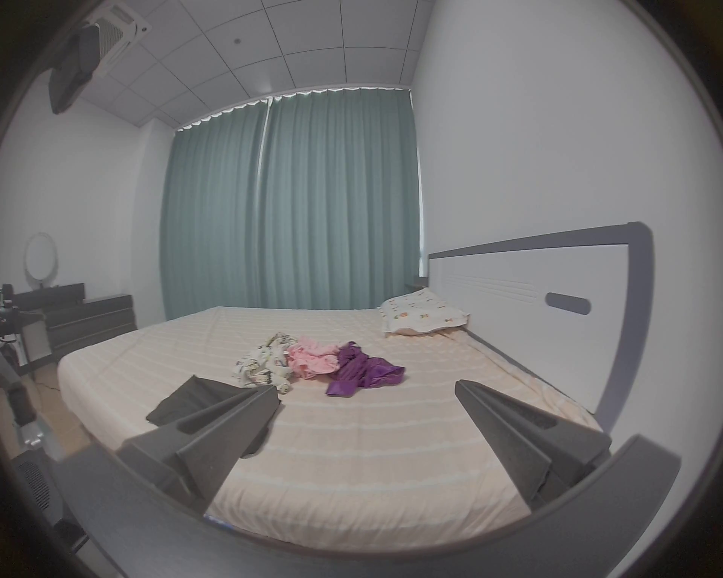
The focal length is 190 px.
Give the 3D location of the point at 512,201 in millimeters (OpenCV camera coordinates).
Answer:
(564, -327, 573)

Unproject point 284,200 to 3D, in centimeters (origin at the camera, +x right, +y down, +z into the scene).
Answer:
(-77.4, -91.1, 180.6)

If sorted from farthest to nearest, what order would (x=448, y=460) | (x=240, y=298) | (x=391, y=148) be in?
(x=240, y=298), (x=391, y=148), (x=448, y=460)

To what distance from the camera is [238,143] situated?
5.592 feet

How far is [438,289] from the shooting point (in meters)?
1.327

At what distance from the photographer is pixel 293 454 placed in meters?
0.299

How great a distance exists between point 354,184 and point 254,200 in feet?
3.489

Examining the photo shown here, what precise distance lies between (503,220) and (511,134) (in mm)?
347

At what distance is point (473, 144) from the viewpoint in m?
0.762

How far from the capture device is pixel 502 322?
641 millimetres

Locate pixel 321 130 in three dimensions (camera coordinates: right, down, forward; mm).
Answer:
(-420, -1703, 1717)

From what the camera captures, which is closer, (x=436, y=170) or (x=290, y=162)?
(x=436, y=170)

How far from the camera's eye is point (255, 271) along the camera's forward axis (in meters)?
1.882

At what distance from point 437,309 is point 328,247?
1.247 metres

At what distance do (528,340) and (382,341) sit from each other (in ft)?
1.934

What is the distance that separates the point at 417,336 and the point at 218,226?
7.494ft

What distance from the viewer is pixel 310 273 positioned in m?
1.904

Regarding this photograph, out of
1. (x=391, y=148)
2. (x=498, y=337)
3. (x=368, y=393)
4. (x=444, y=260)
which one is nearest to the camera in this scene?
(x=368, y=393)

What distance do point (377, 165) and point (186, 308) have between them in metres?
2.818

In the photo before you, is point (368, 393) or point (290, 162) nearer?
point (368, 393)

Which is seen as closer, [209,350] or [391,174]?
[209,350]

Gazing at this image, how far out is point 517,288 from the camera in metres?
0.563

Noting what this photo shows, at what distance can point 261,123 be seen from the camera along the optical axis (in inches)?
65.76
